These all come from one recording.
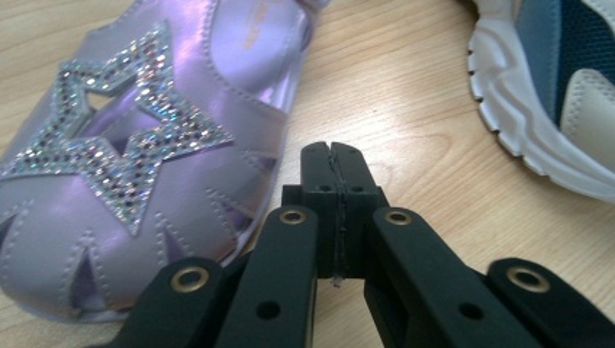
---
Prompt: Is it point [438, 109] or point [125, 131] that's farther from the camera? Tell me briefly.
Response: Farther: point [438, 109]

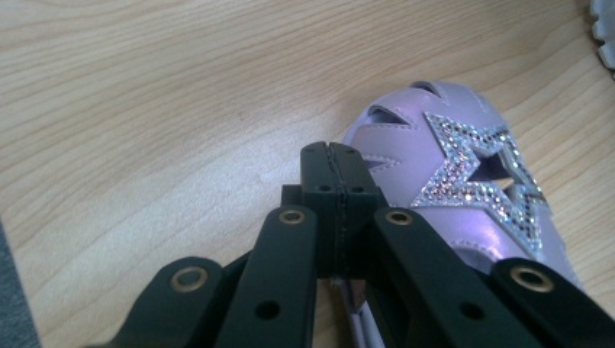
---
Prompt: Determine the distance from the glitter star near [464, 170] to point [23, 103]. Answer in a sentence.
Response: That's roughly 16.0 cm.

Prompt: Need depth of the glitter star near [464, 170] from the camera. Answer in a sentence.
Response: The depth is 8.1 cm.

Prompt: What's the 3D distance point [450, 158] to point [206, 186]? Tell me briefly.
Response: 8.9 cm or so.

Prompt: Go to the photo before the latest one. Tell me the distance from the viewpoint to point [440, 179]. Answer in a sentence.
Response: Its depth is about 14.0 cm.

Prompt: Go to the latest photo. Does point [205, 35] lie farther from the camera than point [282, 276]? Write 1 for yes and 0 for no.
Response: 1

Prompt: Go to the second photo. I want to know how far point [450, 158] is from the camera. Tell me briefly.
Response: Roughly 8.3 cm.

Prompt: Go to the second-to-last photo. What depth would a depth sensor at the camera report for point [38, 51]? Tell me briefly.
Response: About 13.2 cm.

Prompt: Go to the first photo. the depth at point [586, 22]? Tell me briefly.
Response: 12.2 cm, roughly.

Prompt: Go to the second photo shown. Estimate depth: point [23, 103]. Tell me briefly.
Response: Roughly 12.3 cm from the viewpoint.

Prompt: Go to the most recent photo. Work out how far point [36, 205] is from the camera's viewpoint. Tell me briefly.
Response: Close to 11.3 cm.

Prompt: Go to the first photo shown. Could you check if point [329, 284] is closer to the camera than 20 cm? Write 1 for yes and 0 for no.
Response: 1

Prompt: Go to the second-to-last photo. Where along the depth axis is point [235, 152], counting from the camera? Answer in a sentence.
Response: I'd estimate 9.6 cm.

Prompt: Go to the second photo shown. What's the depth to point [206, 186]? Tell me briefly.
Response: Around 12.5 cm.

